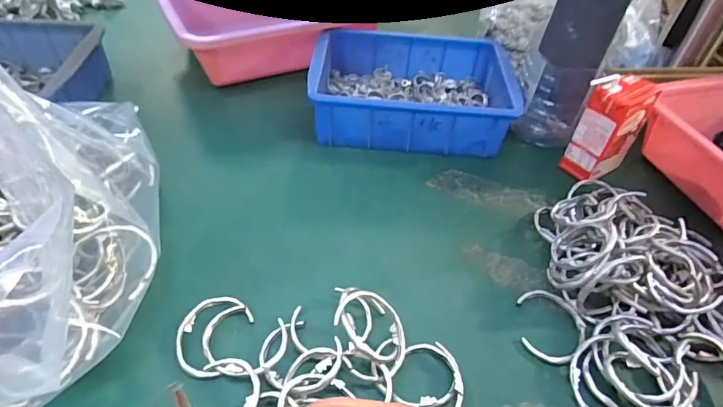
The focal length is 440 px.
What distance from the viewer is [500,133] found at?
1.650 ft

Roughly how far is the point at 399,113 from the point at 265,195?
0.17m

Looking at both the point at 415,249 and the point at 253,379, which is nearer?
the point at 253,379

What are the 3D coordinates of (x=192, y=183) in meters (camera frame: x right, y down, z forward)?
(-0.176, -0.021, 0.462)

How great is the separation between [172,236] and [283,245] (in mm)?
105

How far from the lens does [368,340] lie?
0.37 metres

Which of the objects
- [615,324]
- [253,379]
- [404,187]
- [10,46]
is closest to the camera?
[253,379]

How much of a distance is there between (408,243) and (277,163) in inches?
7.03

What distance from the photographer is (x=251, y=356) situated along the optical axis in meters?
0.35

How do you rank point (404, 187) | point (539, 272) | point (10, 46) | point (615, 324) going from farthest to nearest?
point (10, 46) → point (404, 187) → point (539, 272) → point (615, 324)

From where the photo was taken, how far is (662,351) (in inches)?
14.43

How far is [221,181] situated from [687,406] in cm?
44.8

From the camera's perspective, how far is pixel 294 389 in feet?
1.04

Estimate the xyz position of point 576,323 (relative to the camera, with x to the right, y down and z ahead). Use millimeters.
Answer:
(184, 103, 381)

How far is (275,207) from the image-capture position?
45.4cm

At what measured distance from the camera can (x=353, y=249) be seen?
427 millimetres

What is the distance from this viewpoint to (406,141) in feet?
1.70

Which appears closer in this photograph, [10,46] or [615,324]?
[615,324]

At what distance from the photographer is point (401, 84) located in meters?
0.61

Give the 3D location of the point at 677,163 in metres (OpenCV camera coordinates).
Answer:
(0.344, -0.043, 0.483)

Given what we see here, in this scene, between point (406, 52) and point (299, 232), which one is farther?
point (406, 52)

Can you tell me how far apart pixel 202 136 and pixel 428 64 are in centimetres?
31.7

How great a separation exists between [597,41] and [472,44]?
156 mm
